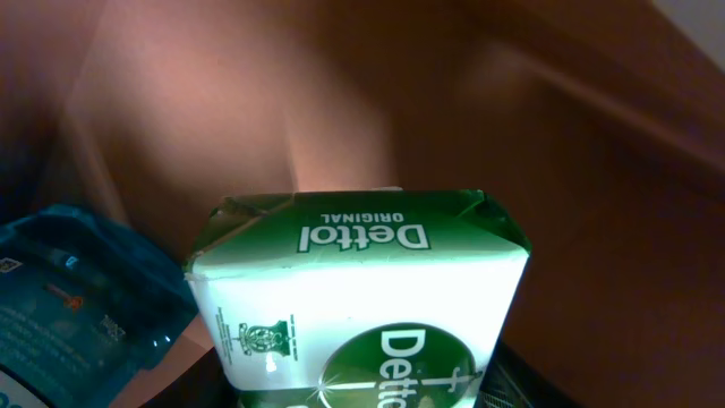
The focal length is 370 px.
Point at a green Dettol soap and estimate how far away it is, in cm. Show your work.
Pixel: (354, 283)
Edges: (196, 299), (511, 299)
Apparent span = 511 − 196 = 315 px
Physical span ≈ 5.1 cm
Distance = focal length × physical span ÷ apparent span = 370 × 5.1 ÷ 315 = 6.0 cm
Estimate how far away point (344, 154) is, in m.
0.142
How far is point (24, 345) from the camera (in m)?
0.106
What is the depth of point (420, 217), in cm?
6.5
